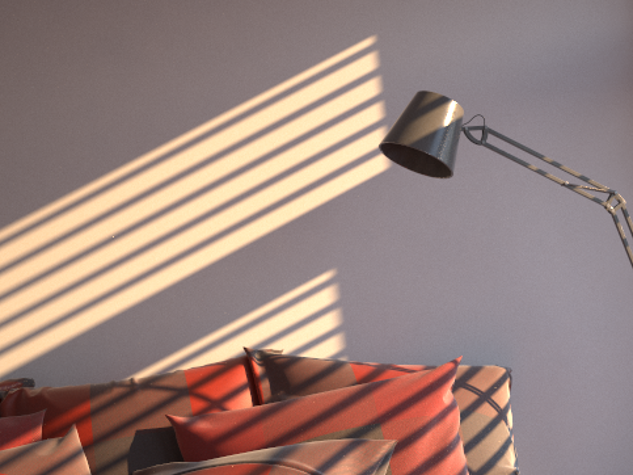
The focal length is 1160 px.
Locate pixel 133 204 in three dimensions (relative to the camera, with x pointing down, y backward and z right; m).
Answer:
(-0.09, -3.34, -0.52)

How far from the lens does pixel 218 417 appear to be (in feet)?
9.35

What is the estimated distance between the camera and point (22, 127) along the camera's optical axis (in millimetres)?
3328

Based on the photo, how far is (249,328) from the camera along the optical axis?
334cm

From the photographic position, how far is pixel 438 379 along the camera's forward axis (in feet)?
9.25

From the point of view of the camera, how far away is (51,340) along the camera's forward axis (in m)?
3.30

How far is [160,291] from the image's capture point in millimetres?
3326

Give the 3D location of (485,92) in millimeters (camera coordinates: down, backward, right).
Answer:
(-414, -3422, 490)

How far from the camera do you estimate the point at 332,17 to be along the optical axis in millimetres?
3405

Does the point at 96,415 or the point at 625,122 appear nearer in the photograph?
the point at 96,415

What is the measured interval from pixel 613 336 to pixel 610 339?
0.01 metres

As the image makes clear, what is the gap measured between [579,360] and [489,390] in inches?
16.1

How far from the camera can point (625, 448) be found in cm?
339

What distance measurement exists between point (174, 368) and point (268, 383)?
36 centimetres

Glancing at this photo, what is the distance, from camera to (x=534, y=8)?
3446 mm

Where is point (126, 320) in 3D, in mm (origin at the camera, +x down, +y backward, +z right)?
(238, -3315, -539)

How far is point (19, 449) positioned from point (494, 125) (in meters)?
1.62

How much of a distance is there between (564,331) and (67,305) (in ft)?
4.72

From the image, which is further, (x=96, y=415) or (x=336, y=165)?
(x=336, y=165)

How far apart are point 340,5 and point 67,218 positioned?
0.98 m
